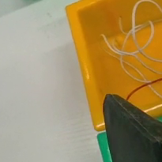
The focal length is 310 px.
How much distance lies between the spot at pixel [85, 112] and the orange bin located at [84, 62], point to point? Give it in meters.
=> 0.087 meters
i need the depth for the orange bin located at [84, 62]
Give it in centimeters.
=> 26.7 centimeters
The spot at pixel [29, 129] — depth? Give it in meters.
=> 0.354 meters
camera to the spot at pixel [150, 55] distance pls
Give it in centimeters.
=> 32.5 centimeters
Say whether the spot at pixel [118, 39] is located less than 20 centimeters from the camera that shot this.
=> nope
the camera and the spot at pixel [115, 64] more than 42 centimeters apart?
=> nope
